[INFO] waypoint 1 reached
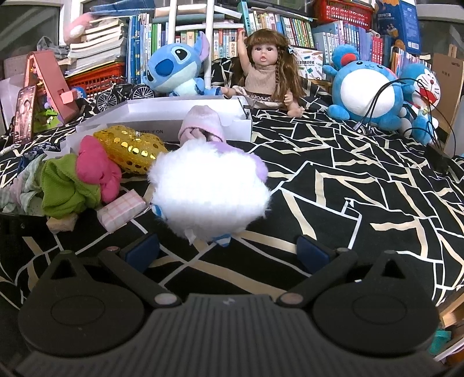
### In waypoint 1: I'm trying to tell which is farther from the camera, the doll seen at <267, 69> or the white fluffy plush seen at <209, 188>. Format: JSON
{"value": "doll"}

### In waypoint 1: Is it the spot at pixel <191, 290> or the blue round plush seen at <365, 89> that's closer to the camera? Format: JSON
{"value": "spot at pixel <191, 290>"}

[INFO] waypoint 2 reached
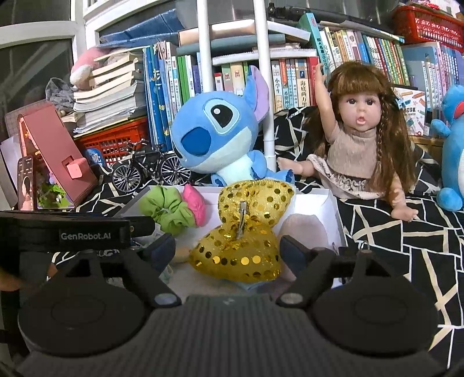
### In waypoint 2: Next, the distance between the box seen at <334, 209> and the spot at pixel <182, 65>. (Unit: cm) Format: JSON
{"value_cm": 37.7}

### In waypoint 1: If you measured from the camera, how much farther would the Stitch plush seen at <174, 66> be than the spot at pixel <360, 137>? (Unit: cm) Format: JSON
{"value_cm": 5.9}

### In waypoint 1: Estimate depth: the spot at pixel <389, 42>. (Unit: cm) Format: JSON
{"value_cm": 47.5}

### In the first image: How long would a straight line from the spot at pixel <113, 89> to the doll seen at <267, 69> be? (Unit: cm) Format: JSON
{"value_cm": 42.5}

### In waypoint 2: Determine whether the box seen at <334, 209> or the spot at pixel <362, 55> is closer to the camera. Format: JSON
{"value": "box seen at <334, 209>"}

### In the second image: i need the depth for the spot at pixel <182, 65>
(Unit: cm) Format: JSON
{"value_cm": 38.1}

